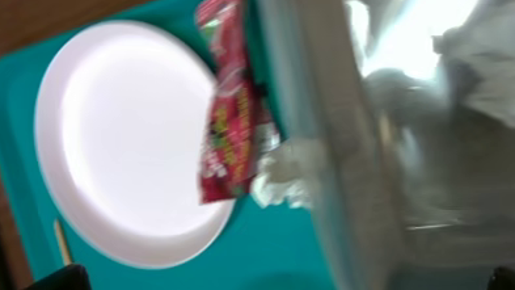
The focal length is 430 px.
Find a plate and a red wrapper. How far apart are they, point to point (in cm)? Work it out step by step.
Plate: at (125, 95), depth ≈ 32.2 cm
Red wrapper: at (229, 150), depth ≈ 25.9 cm
Difference across the image ≈ 9.6 cm
Depth difference = 32.2 − 25.9 = 6.3 cm
Distance = √(difference across the image² + depth difference²) = √(9.6² + 6.3²) = 11.5 cm
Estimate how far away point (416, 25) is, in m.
0.244
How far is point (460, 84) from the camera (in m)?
0.241
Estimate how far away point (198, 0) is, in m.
0.288
